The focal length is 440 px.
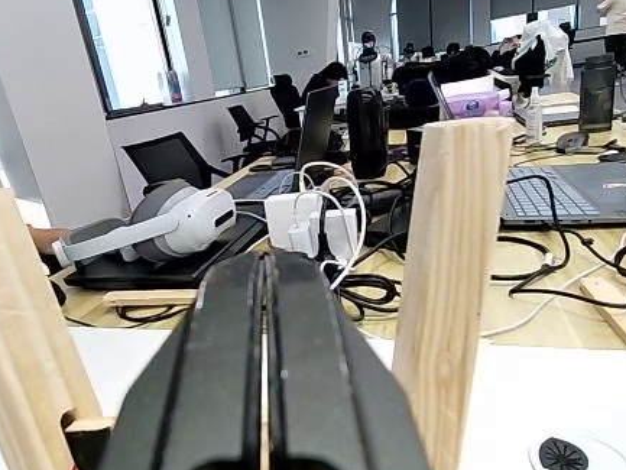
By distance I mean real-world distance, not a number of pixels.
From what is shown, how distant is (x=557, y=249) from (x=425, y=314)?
528mm

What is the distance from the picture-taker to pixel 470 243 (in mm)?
126

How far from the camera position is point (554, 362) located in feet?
1.230

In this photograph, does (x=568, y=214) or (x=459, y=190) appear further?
(x=568, y=214)

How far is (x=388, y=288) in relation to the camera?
0.496 meters

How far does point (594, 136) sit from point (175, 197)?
102.9 cm

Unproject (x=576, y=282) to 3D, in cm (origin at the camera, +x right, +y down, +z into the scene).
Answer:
(27.8, 5.1, 50.5)

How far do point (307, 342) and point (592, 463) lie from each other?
0.984 ft

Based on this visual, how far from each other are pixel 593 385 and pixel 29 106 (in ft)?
5.380

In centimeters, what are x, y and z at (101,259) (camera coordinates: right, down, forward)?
(-35.0, 4.1, 69.6)

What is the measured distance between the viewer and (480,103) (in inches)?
42.49

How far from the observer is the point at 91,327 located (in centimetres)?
51.9

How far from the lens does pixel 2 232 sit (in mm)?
153

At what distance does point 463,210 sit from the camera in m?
0.125

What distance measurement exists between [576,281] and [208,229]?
45.2cm

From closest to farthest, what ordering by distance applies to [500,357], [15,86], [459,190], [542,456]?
[459,190]
[542,456]
[500,357]
[15,86]

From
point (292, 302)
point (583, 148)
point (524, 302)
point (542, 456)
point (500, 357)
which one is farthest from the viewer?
point (583, 148)

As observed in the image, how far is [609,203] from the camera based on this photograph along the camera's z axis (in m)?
0.684

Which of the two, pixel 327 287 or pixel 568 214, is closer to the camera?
pixel 327 287

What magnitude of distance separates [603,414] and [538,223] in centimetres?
37.4

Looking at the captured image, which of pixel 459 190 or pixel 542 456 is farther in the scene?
pixel 542 456

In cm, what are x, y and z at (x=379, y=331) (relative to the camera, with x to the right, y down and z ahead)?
(6.6, 9.8, 45.7)

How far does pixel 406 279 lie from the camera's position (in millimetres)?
138
